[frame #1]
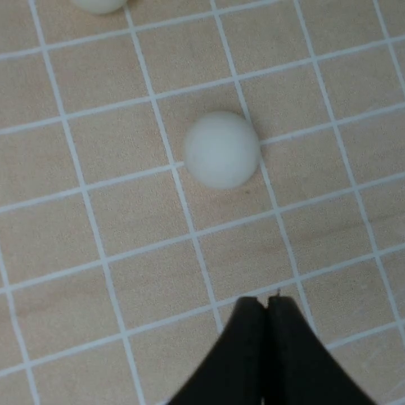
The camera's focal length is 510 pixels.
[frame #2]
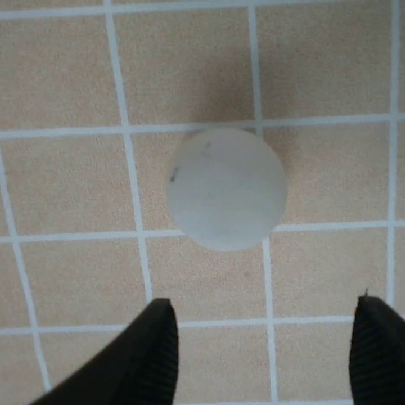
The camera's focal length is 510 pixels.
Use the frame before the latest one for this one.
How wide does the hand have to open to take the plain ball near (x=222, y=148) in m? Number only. 0.039
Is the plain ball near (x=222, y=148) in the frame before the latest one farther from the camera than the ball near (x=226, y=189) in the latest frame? yes
